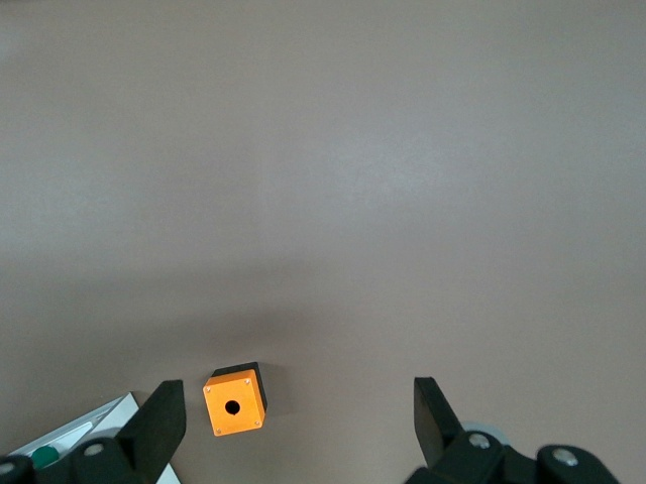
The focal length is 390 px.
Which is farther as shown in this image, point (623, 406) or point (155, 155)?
point (623, 406)

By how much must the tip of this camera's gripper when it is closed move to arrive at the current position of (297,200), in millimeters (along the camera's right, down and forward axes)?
(-32, -126, 435)

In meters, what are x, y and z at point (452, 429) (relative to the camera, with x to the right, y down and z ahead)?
(0.038, 0.055, 0.115)

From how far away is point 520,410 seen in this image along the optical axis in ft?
2.074

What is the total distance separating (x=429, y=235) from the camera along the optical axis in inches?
23.81

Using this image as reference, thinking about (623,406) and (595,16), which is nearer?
(595,16)

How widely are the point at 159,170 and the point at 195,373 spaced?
12.79 inches

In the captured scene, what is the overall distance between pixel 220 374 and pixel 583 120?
0.680 meters

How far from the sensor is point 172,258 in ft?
1.993

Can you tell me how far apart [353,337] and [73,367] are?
1.490ft

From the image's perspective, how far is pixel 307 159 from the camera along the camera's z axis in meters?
0.594

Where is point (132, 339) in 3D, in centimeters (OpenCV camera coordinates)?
(-30.7, 15.3, 61.9)

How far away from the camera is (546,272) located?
0.611 m

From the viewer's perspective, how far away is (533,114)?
0.587 meters

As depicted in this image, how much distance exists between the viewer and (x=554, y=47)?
578 mm

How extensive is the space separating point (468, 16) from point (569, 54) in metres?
0.163

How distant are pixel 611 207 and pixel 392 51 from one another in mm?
414

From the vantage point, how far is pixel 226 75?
0.581 metres

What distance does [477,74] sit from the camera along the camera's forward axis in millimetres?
581

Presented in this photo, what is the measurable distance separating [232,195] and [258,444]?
1.336 feet

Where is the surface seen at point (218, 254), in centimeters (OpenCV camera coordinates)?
(-16.6, 1.7, 60.7)

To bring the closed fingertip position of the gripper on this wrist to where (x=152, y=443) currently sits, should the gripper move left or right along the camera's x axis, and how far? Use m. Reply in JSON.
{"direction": "left", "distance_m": 0.044}

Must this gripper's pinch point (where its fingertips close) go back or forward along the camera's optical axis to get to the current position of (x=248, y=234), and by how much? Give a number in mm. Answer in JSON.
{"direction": "forward", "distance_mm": 441}

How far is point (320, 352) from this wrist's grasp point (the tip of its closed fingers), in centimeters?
47.3
